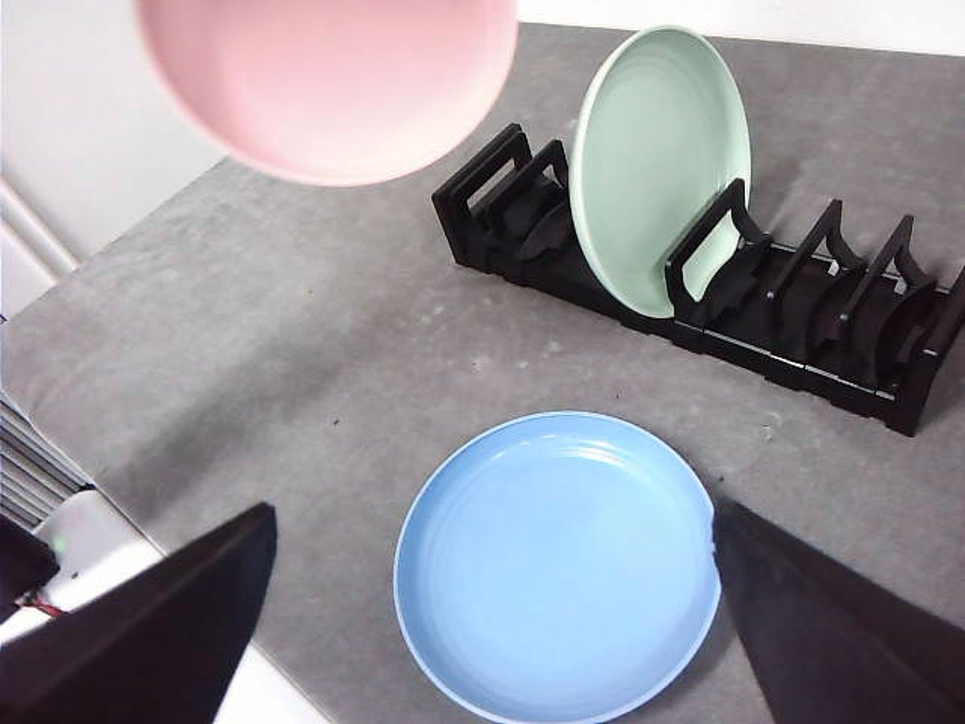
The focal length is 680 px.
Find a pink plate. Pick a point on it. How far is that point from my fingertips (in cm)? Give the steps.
Where the fingertips would meet: at (500, 523), depth: about 12.3 cm
Pink plate: at (324, 76), depth: about 37.4 cm
Ahead = object depth - fingertip depth = 37.4 - 12.3 = 25.1 cm
Right of the fingertips: about -9.4 cm
Down from the fingertips: about -18.5 cm
Distance = sqrt(ahead^2 + right^2 + down^2) = sqrt(25.1^2 + (-9.4)^2 + (-18.5)^2) = 32.6 cm
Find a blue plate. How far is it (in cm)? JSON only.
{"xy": [560, 557], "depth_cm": 42.5}
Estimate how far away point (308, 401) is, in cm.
57.9
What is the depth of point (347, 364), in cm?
59.7
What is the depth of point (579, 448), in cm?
46.8
